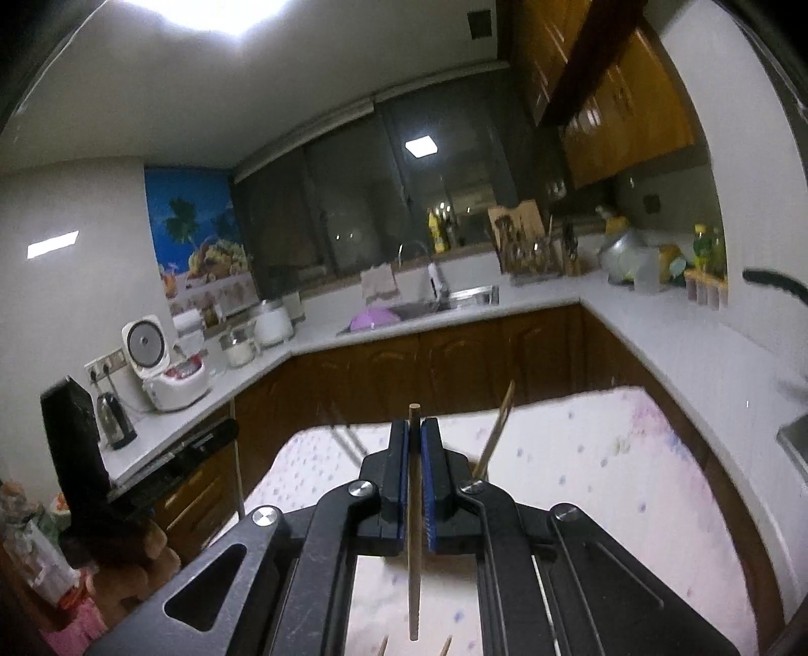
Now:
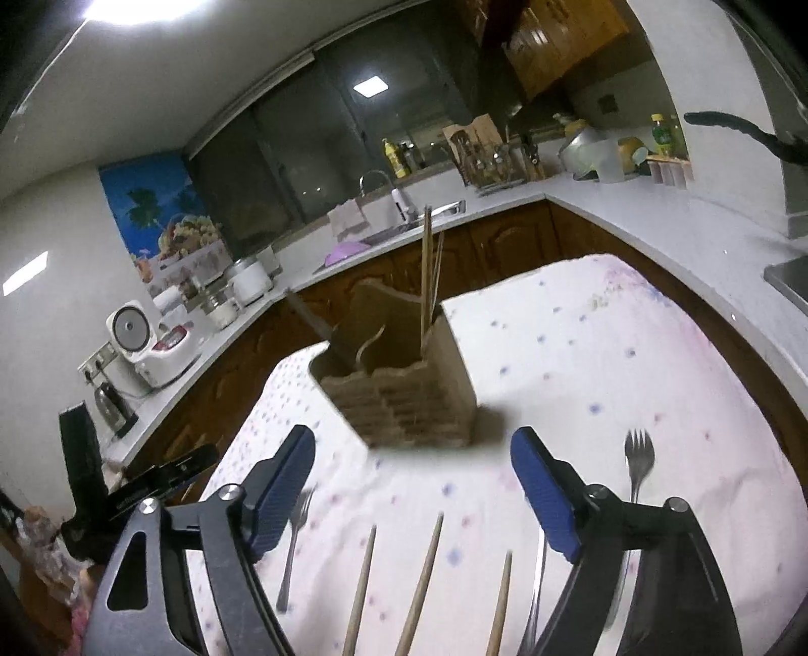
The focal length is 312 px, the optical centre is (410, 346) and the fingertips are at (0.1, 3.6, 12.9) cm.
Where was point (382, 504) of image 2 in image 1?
[395, 618]
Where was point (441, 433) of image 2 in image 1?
[456, 561]
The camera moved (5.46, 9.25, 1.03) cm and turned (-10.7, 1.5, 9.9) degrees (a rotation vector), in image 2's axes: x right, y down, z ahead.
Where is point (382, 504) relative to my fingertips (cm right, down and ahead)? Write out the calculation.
Same point in image 1: (395, 618)
Lens distortion: too large to triangulate
Depth by eye ~ 29.8 cm
Right of the camera ~ -2.9 cm
Down from the camera ~ 16.7 cm
From the fingertips = (right, down, depth) - fingertips = (-2.9, 16.7, 29.8) - (0.1, 3.6, 12.9) = (-3.0, 13.1, 16.9) cm
Would closing now pinch that exact spot? no
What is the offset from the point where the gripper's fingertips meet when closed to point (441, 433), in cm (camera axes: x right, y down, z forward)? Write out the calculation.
Same point in image 1: (456, 561)
Lens distortion: too large to triangulate
Depth by eye ~ 32.5 cm
Right of the camera ~ 3.3 cm
Down from the camera ~ 9.3 cm
From the fingertips = (right, down, depth) - fingertips = (3.3, 9.3, 32.5) - (0.1, 3.6, 12.9) = (3.2, 5.7, 19.6) cm
Would closing now pinch that exact spot? no
